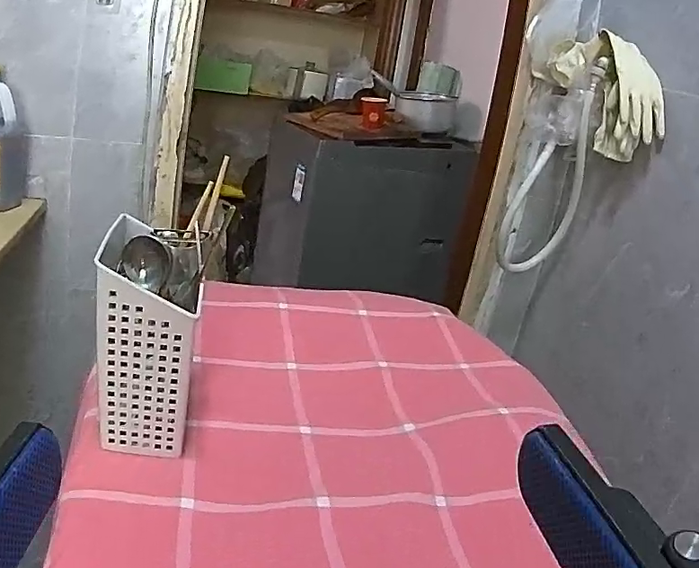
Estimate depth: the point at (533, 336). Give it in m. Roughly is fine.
1.2 m.
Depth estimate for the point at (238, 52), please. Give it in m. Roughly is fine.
2.1 m.
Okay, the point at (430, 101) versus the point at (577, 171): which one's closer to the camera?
The point at (577, 171).
